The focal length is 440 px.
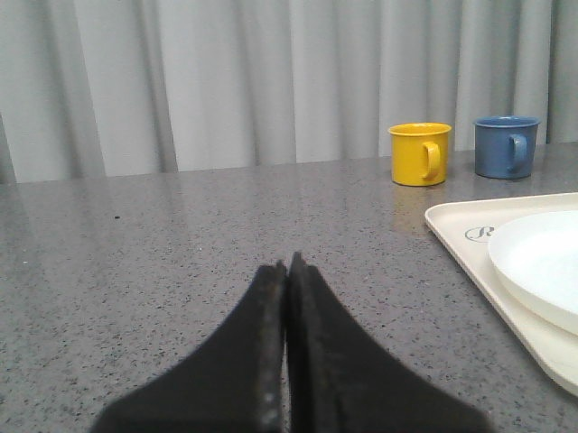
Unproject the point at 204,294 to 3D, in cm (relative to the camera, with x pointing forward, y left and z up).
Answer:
(34.0, 6.5, -7.5)

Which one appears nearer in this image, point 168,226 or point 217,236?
point 217,236

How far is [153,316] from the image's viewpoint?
1.040 feet

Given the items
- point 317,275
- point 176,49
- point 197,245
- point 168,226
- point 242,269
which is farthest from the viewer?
point 176,49

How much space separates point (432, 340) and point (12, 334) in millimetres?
283

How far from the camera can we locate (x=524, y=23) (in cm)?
67.1

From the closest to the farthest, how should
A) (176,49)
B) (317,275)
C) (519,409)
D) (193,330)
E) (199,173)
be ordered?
1. (317,275)
2. (519,409)
3. (193,330)
4. (176,49)
5. (199,173)

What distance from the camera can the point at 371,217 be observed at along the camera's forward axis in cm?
46.6

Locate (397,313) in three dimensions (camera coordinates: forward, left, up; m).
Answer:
(0.295, -0.072, -0.078)

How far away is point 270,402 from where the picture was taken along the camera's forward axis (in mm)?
60

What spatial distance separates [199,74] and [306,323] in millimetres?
648

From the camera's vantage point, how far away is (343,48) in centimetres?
68.8

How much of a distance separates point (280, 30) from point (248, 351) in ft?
2.171

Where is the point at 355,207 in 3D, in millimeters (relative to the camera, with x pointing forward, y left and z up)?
(501, -74, -12)

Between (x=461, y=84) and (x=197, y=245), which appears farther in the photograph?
(x=461, y=84)

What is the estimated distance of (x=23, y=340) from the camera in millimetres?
303

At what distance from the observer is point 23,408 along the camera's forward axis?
241 mm

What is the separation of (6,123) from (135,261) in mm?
444

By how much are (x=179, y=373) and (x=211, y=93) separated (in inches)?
25.99

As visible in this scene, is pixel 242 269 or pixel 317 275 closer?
pixel 317 275

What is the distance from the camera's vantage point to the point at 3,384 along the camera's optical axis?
0.260 metres

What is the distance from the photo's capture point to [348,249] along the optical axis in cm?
39.5

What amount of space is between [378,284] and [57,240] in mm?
352
